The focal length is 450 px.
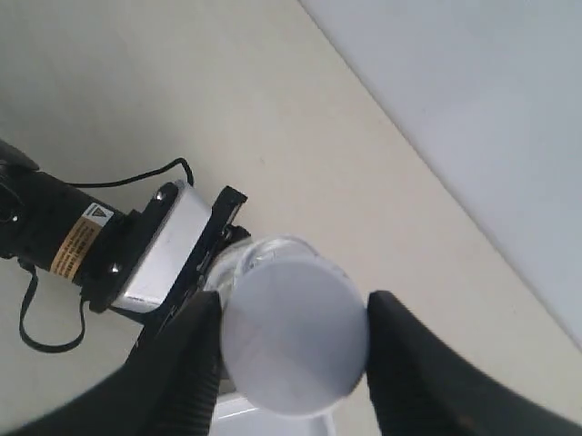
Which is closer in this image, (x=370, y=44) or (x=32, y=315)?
(x=32, y=315)

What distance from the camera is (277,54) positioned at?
1.552 feet

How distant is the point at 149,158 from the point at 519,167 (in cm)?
32.4

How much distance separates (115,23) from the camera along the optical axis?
43.7cm

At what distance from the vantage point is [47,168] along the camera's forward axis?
1.252 feet

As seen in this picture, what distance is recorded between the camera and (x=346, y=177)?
45.0 cm

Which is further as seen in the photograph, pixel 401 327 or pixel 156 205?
pixel 156 205

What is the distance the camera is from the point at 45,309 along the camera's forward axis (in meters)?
0.350

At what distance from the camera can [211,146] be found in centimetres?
42.3

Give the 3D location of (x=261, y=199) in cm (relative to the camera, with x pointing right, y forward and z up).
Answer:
(-2.6, 42.1, 0.1)

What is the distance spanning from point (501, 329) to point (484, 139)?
0.631 feet

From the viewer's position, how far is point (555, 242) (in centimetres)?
40.0

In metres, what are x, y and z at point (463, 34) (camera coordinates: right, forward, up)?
(0.140, 0.363, 0.133)

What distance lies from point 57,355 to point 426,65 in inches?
15.50

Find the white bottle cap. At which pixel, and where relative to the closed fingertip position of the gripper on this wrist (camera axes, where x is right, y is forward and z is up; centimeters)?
[293, 335], offset (-0.1, -2.2, 0.4)

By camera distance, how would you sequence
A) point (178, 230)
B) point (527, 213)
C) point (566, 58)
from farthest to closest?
point (527, 213) > point (566, 58) > point (178, 230)

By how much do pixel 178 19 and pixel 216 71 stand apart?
0.067 metres

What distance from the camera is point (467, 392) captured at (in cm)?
7.1
